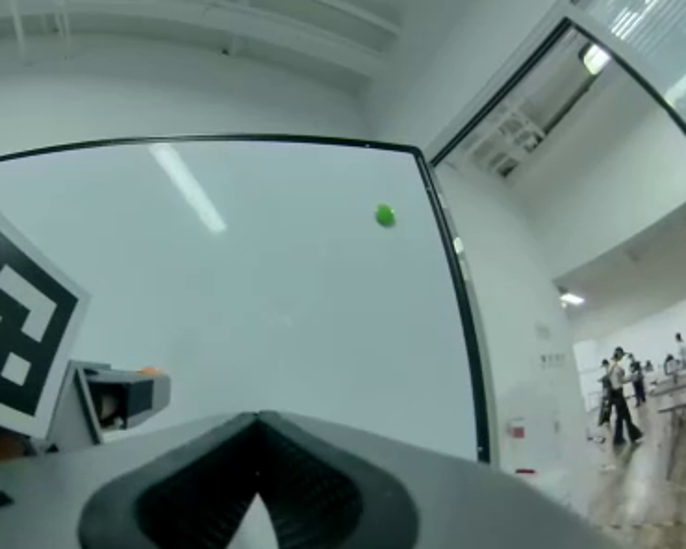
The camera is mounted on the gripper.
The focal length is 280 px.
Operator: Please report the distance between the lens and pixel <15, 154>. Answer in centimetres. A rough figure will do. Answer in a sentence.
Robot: The distance between the lens and pixel <15, 154> is 28 cm.
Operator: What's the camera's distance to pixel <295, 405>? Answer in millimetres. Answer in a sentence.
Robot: Pixel <295, 405> is at a depth of 276 mm.
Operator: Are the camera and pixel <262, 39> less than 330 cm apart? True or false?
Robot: True.
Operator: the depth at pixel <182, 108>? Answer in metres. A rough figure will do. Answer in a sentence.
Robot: Pixel <182, 108> has a depth from the camera of 1.20 m.
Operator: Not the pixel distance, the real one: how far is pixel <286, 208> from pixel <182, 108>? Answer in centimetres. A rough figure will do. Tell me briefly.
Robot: Straight-line distance, pixel <286, 208> to pixel <182, 108>: 137 cm.
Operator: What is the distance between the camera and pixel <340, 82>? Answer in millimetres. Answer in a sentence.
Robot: From the lens, pixel <340, 82> is about 1975 mm away.
